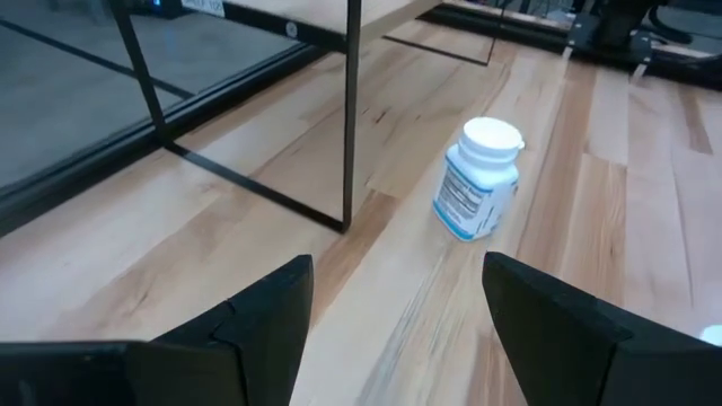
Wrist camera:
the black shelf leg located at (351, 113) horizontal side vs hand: Left
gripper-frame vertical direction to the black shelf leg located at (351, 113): Up
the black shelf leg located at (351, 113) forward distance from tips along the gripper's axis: 13 cm
